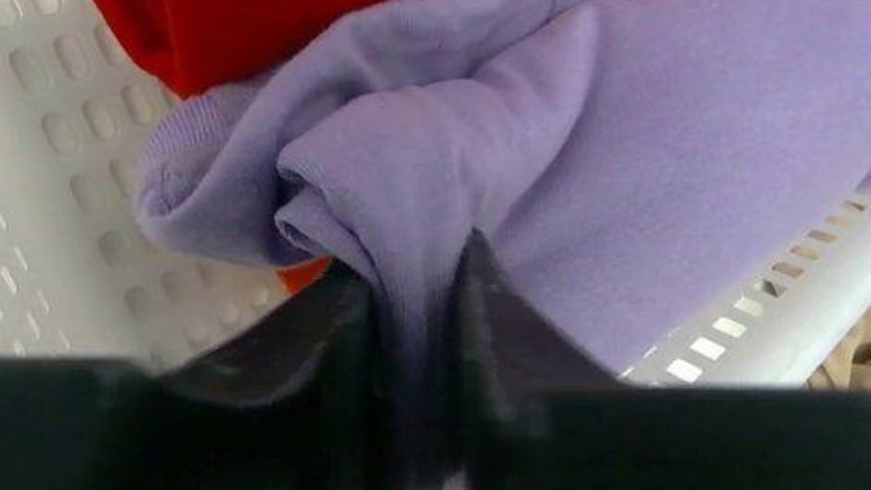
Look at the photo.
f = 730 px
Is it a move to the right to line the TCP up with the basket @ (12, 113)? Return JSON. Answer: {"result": false}
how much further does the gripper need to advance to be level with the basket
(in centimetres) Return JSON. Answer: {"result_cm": 3.3}
